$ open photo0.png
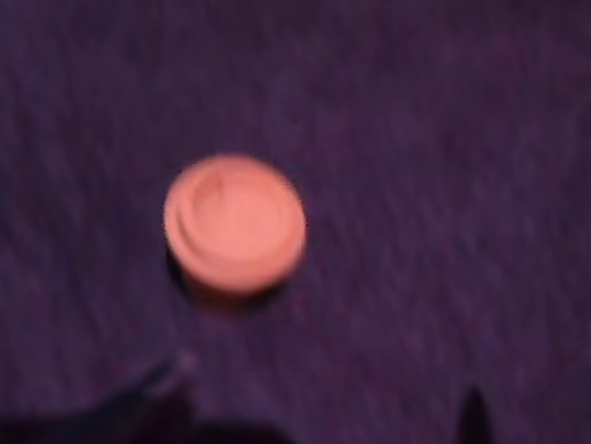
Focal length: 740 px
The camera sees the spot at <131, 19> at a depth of 21.9 cm.
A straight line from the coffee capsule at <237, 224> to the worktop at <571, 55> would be 15.7 cm long.
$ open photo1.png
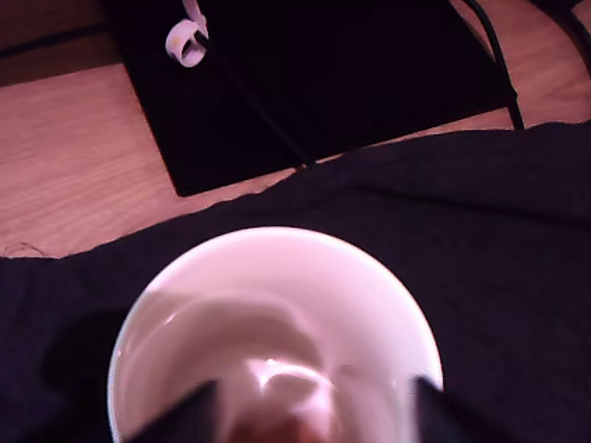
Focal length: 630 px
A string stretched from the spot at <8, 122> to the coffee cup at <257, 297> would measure 17.3 cm.
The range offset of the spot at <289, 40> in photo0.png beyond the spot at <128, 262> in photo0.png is 4.5 cm.
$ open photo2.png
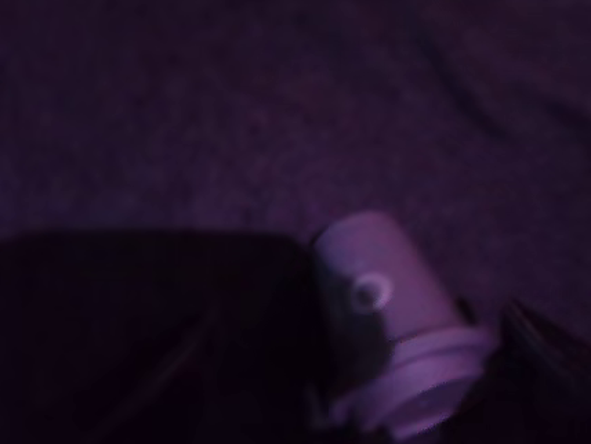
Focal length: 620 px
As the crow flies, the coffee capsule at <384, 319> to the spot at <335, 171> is 5.4 cm.
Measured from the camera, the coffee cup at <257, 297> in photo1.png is 18.7 cm away.
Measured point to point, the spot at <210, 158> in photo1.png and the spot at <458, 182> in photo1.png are 10.8 cm apart.
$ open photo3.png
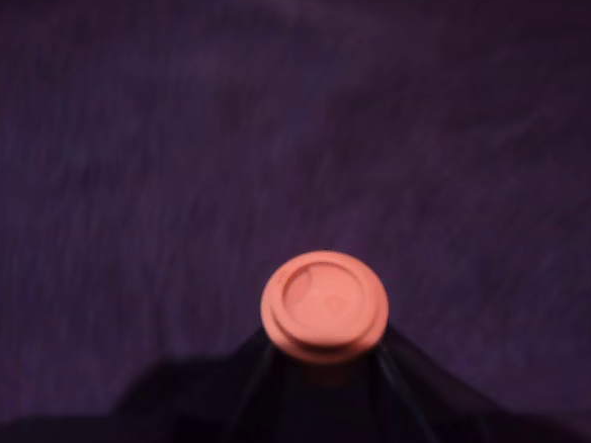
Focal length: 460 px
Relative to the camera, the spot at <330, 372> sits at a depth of 9.6 cm.
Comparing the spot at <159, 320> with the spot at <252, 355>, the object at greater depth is the spot at <159, 320>.
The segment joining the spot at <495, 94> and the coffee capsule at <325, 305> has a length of 18.3 cm.
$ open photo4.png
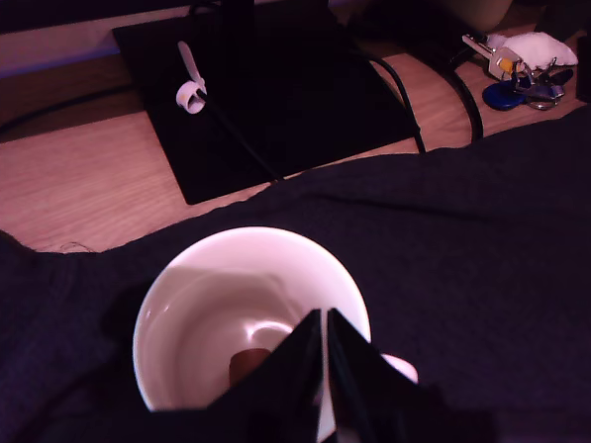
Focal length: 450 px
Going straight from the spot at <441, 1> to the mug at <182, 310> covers 38.5 cm.
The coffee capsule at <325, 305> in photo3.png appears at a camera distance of 9.4 cm.
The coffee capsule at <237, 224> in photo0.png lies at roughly 16.2 cm from the camera.
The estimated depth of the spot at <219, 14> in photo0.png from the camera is 22.7 cm.
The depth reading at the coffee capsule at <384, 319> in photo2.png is 11.9 cm.
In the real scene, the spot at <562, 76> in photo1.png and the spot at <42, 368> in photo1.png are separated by 29.5 cm, point to point.
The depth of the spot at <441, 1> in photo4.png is 41.7 cm.
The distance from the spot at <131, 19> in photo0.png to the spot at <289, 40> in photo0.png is 4.6 cm.
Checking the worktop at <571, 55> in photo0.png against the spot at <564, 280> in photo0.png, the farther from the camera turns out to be the worktop at <571, 55> in photo0.png.
